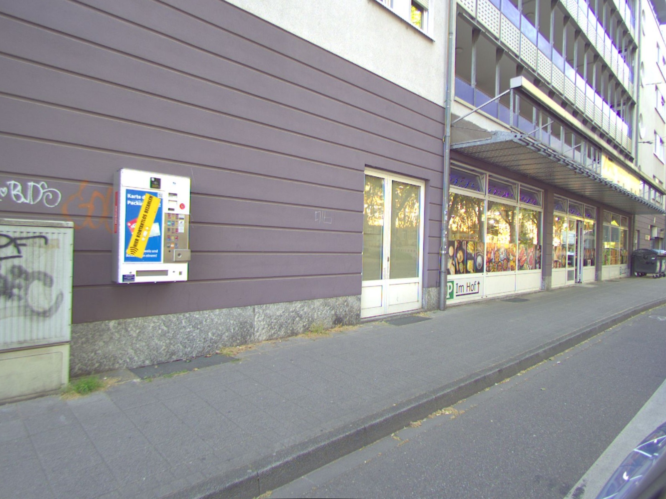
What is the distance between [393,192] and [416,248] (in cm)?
126

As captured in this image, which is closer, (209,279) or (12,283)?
(12,283)

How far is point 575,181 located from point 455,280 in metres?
6.45

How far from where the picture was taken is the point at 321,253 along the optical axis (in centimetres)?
592

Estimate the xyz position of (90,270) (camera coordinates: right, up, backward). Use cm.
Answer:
(-226, -19, -376)

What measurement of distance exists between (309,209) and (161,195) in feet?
7.21

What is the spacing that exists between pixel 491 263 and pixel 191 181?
801cm

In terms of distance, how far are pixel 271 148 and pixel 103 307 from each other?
8.66 feet

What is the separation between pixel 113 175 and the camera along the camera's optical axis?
3.88m

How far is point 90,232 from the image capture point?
3771 millimetres

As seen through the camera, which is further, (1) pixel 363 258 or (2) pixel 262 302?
(1) pixel 363 258

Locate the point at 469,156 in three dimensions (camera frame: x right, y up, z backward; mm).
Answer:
(2934, 1926, -9027)

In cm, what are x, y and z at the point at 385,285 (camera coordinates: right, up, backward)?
(91, -59, -725)

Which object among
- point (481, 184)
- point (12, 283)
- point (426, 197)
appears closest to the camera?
point (12, 283)

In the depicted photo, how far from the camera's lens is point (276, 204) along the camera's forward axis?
17.4 ft

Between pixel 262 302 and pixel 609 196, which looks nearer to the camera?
pixel 262 302

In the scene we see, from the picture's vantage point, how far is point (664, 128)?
1104 inches

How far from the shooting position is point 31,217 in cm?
340

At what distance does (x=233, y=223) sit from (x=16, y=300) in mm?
2275

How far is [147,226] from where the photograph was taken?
388 cm

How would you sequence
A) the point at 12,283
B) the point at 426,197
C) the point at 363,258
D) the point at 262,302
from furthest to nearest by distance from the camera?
the point at 426,197 > the point at 363,258 > the point at 262,302 > the point at 12,283

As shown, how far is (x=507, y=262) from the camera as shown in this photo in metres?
10.9

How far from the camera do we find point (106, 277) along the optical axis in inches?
152
